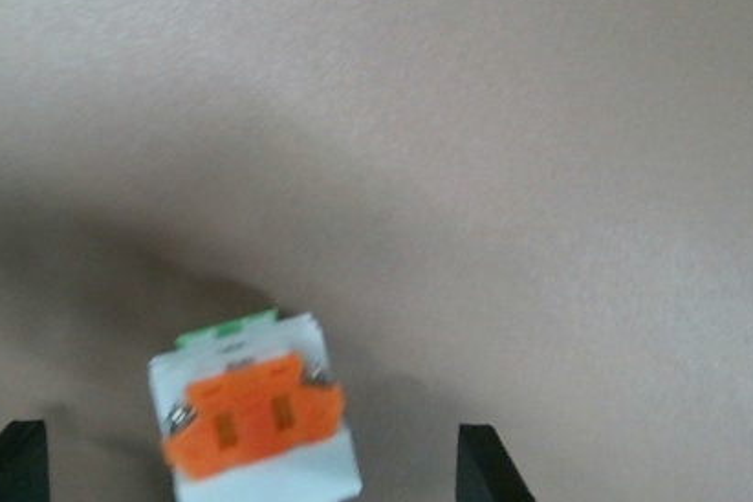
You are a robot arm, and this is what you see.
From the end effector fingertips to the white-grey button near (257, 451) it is 0.8 inches.
